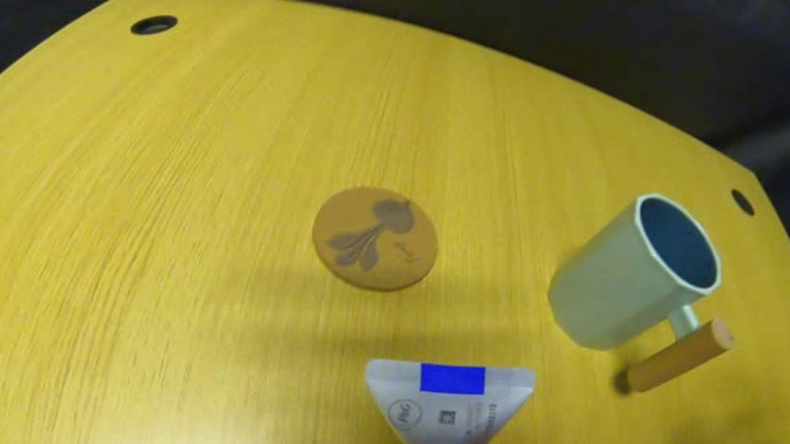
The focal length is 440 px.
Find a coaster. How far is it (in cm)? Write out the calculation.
Position in the image: (372, 224)
Edges: (312, 239), (436, 239)
Size in pixels = 436 - 312 = 124 px
Physical size ≈ 8.2 cm
Distance = focal length × physical size / size in pixels = 440 × 8.2 / 124 = 29.1 cm
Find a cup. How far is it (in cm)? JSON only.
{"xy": [632, 282], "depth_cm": 22.7}
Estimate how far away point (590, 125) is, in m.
0.49
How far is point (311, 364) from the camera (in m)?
0.22
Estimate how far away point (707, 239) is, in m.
0.24
